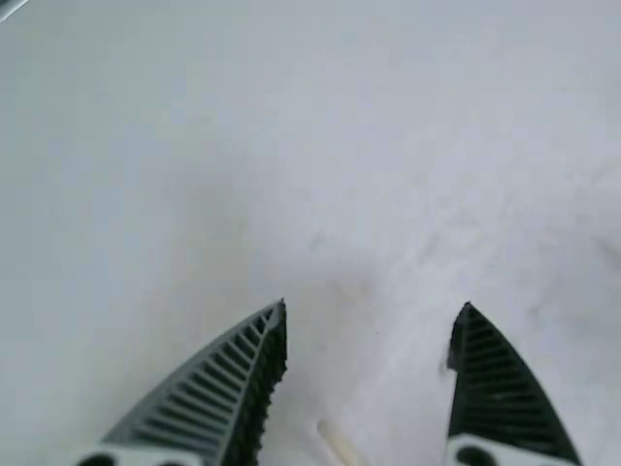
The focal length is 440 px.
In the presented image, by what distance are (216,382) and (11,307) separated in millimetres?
182

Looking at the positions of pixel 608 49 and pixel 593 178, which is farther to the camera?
pixel 608 49

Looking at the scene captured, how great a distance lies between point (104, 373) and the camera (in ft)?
0.64

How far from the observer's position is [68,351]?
0.20 meters

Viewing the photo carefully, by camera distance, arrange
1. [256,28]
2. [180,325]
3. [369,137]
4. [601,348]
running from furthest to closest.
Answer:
1. [256,28]
2. [369,137]
3. [180,325]
4. [601,348]

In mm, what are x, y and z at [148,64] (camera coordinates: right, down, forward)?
(-109, -114, 296)

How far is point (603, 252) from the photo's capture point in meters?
0.18

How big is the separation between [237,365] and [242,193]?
0.470 feet

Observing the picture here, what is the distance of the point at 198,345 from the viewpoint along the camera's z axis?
19.3cm

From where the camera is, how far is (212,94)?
0.891 feet

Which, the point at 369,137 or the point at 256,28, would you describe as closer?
the point at 369,137

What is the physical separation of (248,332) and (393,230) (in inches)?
4.41

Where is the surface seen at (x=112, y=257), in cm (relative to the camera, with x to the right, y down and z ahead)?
(-10.1, 1.2, 22.4)

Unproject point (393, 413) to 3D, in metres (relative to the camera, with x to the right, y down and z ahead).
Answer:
(0.031, 0.068, 0.167)

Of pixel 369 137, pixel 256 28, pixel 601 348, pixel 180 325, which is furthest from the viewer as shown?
pixel 256 28

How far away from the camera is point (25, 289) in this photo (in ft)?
0.73

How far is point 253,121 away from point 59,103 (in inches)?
5.50

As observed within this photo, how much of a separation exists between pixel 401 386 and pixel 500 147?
0.418 feet

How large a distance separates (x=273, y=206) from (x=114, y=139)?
11.6 cm

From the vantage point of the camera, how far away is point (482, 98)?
0.23 m

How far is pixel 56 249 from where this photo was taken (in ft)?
0.76

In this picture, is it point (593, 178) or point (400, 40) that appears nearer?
point (593, 178)

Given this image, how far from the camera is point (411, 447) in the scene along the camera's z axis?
0.528 ft
